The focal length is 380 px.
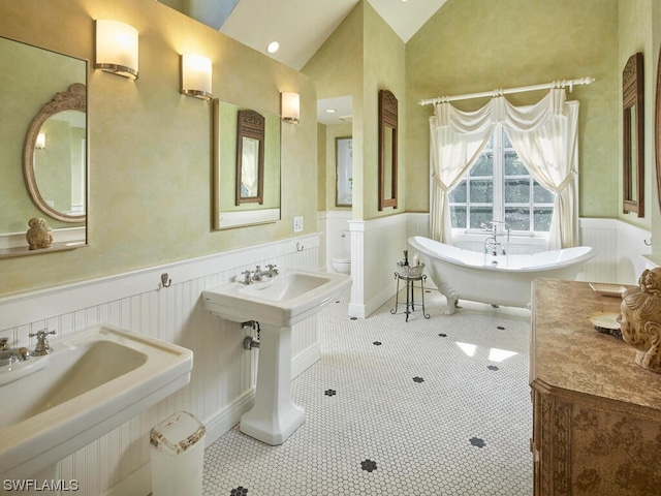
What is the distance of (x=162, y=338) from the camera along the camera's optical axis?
1891 millimetres

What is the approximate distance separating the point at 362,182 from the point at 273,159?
168cm

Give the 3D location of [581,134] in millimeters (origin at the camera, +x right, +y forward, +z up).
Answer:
(2854, 4367, 1283)

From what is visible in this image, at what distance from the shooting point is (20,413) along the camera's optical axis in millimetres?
1222

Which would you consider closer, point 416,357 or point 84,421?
point 84,421

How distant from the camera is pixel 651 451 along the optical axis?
2.84 ft

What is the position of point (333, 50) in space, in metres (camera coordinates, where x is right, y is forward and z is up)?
(0.03, 4.11, 2.11)

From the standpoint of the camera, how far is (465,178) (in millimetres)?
5117

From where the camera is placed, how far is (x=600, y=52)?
14.0ft

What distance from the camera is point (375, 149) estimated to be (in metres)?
4.41

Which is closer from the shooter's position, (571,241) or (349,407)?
(349,407)

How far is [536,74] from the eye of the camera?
4562 mm

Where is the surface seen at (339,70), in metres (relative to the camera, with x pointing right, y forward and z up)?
(0.09, 4.10, 1.89)

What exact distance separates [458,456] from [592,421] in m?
1.31

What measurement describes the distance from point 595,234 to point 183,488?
469cm

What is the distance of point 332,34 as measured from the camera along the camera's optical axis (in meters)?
4.08

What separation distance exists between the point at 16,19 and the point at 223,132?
3.27ft

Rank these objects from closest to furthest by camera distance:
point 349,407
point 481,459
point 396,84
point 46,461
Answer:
point 46,461 → point 481,459 → point 349,407 → point 396,84

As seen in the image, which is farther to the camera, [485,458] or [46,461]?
[485,458]

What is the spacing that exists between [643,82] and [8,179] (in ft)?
14.4

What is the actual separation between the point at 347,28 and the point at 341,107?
2.82 ft

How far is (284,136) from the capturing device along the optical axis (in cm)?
275

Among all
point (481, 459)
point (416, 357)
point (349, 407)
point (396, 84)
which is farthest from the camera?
point (396, 84)
